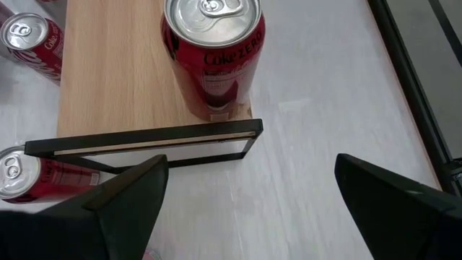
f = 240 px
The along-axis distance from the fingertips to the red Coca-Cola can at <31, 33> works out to 216 mm.
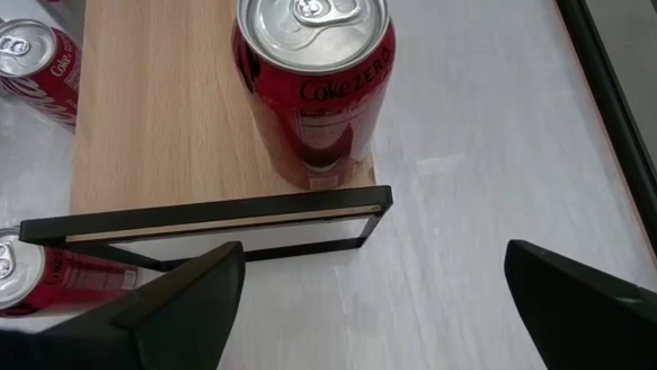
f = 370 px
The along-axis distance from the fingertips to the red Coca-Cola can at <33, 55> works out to 214 mm.
